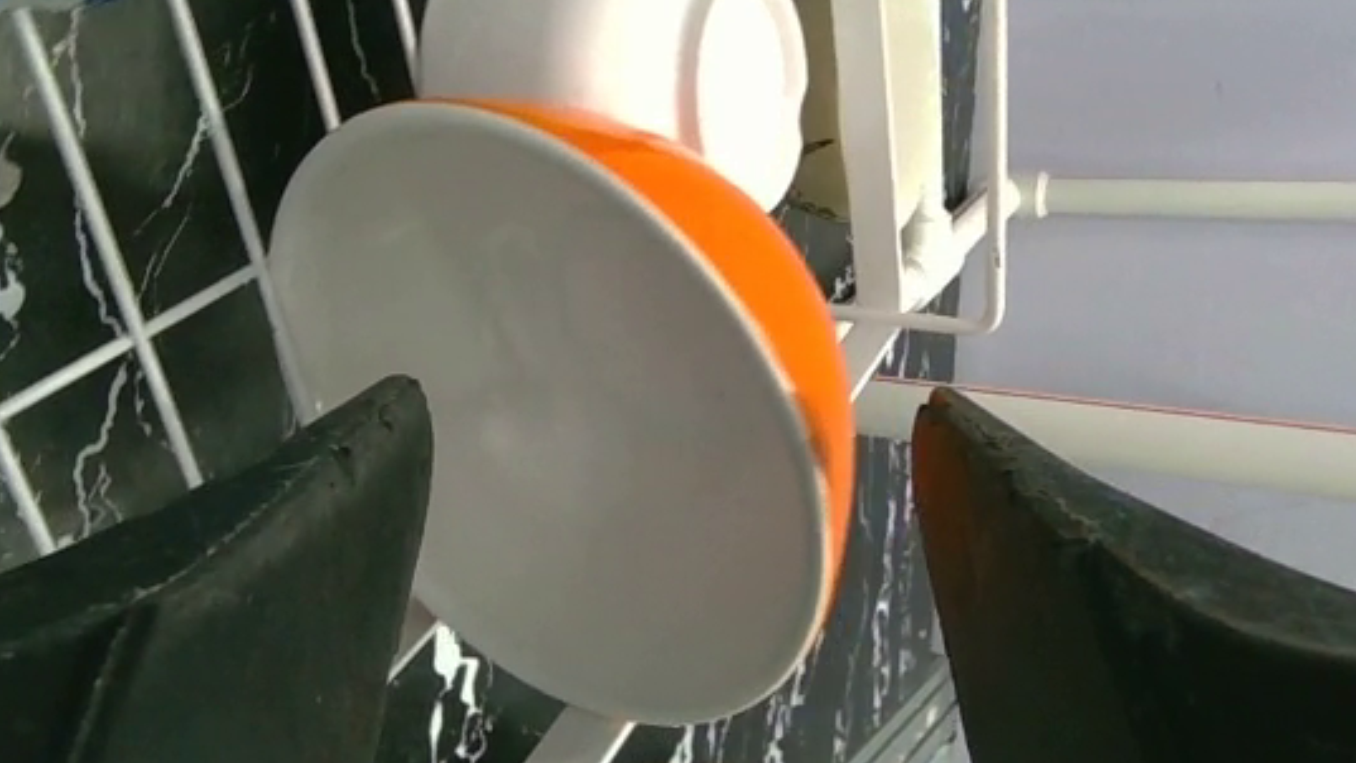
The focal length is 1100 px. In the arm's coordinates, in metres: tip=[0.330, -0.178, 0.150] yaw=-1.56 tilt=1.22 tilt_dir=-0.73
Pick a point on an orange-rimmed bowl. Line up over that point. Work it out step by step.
Orange-rimmed bowl: at (521, 258)
Spot straight below the gripper: (667, 400)
Offset right in the picture ≈ 0.006 m, ignoring height (the point only appears left of the landing spot because of the viewpoint)
Offset up in the picture ≈ 0.018 m
Picture right, in the arm's axes = (cos(yaw), sin(yaw)) = (cos(-1.56), sin(-1.56)) = (0.011, -1.000)
Picture up, in the arm's axes = (-sin(yaw), cos(yaw)) = (1.000, 0.011)
Move = offset right × picture right + offset up × picture up = 0.006 × (0.011, -1.000) + 0.018 × (1.000, 0.011) = (0.018, -0.006) m
New position = tip + move = (0.330, -0.178) + (0.018, -0.006) = (0.348, -0.184) m
Length of the move = √(0.018² + (-0.006)²) = 0.019 m
Lined up already (within 0.02 m)? 0.019 < 0.02, so yes
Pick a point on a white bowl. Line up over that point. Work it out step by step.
White bowl: at (612, 8)
Spot straight below the gripper: (667, 400)
Offset right in the picture ≈ 0.061 m, ignoring height (the point only appears left of the landing spot because of the viewpoint)
Offset up in the picture ≈ 0.062 m
Picture right, in the arm's axes = (cos(yaw), sin(yaw)) = (cos(-1.56), sin(-1.56)) = (0.011, -1.000)
Picture up, in the arm's axes = (-sin(yaw), cos(yaw)) = (1.000, 0.011)
Move = offset right × picture right + offset up × picture up = 0.061 × (0.011, -1.000) + 0.062 × (1.000, 0.011) = (0.063, -0.060) m
New position = tip + move = (0.330, -0.178) + (0.063, -0.060) = (0.393, -0.238) m
Length of the move = √(0.063² + (-0.060)²) = 0.087 m
Lined up already (within 0.02 m)? 0.087 ≥ 0.02, so no
